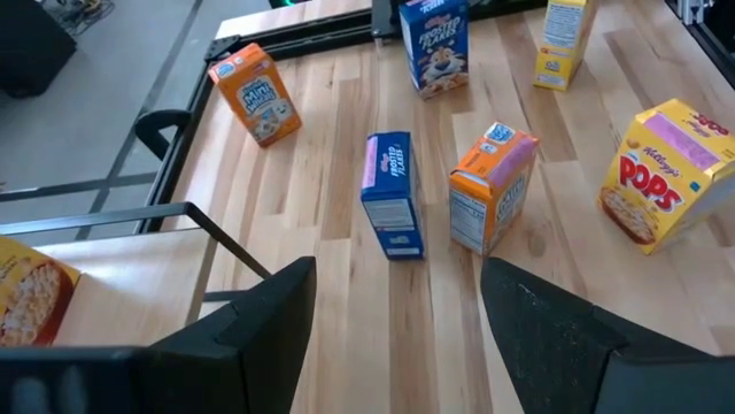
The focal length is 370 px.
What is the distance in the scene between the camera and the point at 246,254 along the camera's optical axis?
33.9 cm

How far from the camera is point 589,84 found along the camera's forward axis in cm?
48.0

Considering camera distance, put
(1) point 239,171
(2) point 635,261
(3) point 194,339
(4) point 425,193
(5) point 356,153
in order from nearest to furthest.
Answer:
(3) point 194,339, (2) point 635,261, (4) point 425,193, (5) point 356,153, (1) point 239,171

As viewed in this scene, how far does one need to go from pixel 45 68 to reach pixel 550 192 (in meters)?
3.802

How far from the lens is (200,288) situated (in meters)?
0.275

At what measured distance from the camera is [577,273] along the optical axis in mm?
357

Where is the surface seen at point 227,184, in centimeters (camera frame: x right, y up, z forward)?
(-20.4, 3.7, 53.3)

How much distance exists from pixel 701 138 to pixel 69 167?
9.194 ft

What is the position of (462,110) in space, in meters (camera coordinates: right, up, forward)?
(0.126, 0.135, 0.506)

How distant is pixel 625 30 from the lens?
520 millimetres

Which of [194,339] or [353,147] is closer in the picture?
[194,339]

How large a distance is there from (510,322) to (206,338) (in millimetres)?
67

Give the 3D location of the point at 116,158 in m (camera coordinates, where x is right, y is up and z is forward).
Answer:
(-1.464, 0.301, 2.130)

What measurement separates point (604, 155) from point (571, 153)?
3.4cm

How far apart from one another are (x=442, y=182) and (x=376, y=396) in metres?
0.246

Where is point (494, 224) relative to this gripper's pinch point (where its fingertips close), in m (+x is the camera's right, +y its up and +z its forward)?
(0.102, 0.006, 0.227)

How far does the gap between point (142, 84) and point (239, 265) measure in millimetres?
2683

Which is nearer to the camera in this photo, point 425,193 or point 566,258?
point 566,258

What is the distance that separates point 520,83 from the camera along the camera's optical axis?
0.509m

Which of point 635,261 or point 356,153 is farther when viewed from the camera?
point 356,153

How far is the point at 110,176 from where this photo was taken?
204.4 cm

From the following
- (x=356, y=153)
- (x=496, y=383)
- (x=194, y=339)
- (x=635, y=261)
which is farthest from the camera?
(x=356, y=153)

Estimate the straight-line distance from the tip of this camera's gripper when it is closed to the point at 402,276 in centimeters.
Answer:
29.3

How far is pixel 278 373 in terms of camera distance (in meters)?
0.075

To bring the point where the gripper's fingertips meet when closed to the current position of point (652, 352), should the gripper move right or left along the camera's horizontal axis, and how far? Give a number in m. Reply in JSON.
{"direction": "right", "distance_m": 0.033}

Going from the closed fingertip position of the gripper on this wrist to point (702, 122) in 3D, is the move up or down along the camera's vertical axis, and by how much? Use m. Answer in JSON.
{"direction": "up", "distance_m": 0.083}

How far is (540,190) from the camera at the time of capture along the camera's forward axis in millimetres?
414
